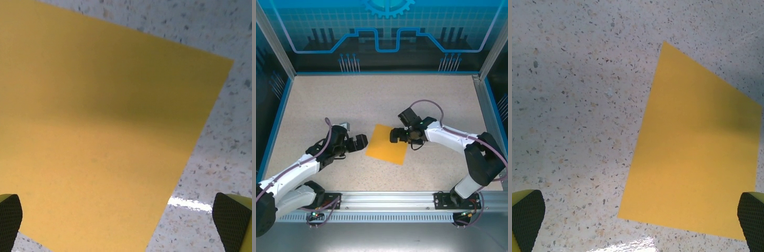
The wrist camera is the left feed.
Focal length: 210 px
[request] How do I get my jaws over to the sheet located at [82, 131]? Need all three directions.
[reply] Left: 2.5 centimeters, up: 0.2 centimeters and forward: 6.8 centimeters.
